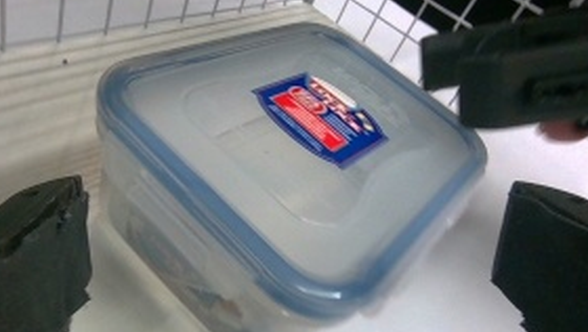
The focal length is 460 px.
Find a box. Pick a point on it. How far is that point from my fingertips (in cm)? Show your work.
Where the fingertips would meet: pixel (288, 215), depth ≈ 11.4 cm
Box: pixel (278, 175), depth ≈ 12.3 cm
Forward = object depth - fingertip depth = 12.3 - 11.4 = 0.9 cm
Right of the fingertips ≈ -0.2 cm
Down from the fingertips ≈ -1.0 cm
Total distance = √(forward² + right² + down²) = √(0.9² + (-0.2)² + (-1.0)²) = 1.4 cm
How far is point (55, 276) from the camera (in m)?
0.078
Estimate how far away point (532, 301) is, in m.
0.084
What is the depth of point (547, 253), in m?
0.080
